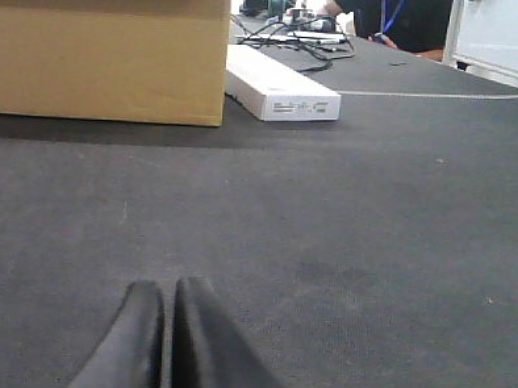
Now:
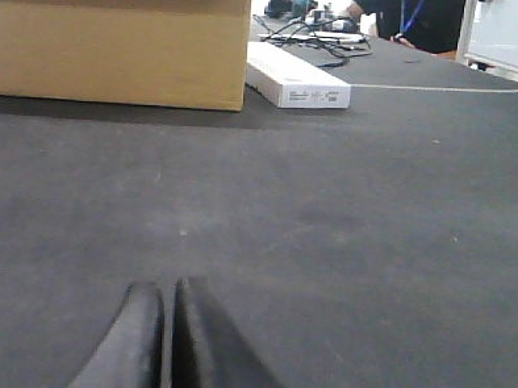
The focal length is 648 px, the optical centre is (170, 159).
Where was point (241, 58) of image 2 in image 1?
[220, 67]
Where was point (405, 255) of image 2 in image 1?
[433, 328]
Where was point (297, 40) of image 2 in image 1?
[276, 41]
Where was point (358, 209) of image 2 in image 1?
[366, 259]
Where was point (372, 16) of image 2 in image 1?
[350, 14]
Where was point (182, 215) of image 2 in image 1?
[152, 273]
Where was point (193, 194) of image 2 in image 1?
[167, 241]
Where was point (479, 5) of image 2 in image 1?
[467, 4]
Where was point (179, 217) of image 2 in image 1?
[149, 277]
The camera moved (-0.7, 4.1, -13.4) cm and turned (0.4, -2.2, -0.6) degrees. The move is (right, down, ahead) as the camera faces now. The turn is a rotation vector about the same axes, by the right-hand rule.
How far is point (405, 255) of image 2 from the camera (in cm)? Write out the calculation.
In image 1: (433, 328)
Lens distortion: small
With the camera's turn undone = (433, 328) rotated by (-0.4, 2.2, 0.6) degrees = (461, 339)
Parallax in y = 339 - 255 = 84 px
Pixels from centre = 339 - 159 = 180 px
Depth = (focal length · move down - pixels from centre · move ahead) / parallax = (648 · 4.1 - 180 · (-13.4)) / 84 = (2656.8 - (-2412)) / 84 = 5068.8 / 84 = 60.3 cm
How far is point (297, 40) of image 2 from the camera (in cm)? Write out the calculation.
In image 1: (276, 41)
Lens distortion: small
With the camera's turn undone = (276, 41) rotated by (-0.4, 2.2, 0.6) degrees = (303, 46)
Parallax in x = 303 - 297 = 6 px, too small to triangulate
Estimated depth ≈ 222.8 cm
